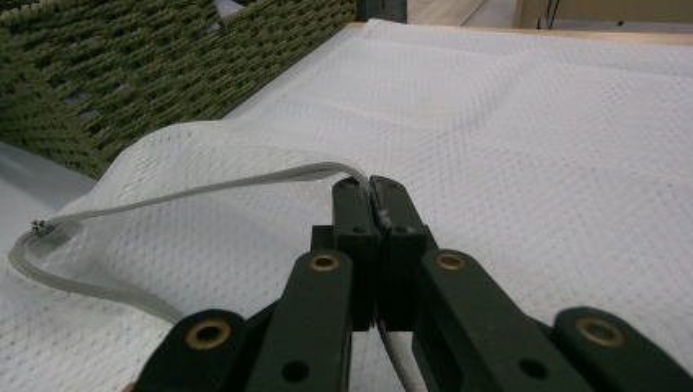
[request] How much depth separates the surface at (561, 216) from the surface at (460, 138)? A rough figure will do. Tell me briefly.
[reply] Depth difference is 0.06 meters.
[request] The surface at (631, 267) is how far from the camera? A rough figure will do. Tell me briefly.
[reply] 0.16 meters, roughly.
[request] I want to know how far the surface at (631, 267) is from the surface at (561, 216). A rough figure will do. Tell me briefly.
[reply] About 0.04 meters.
